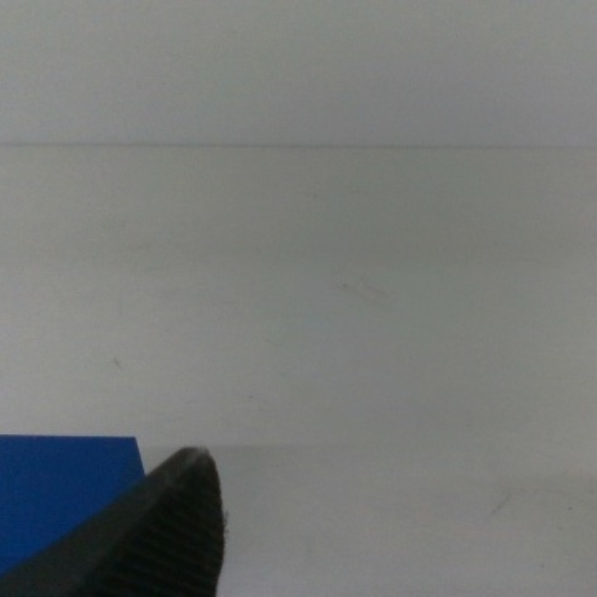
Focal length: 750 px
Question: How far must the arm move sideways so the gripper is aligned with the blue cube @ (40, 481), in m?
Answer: left by 0.129 metres

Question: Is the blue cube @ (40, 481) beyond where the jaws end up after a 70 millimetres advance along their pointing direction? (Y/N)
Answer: Y

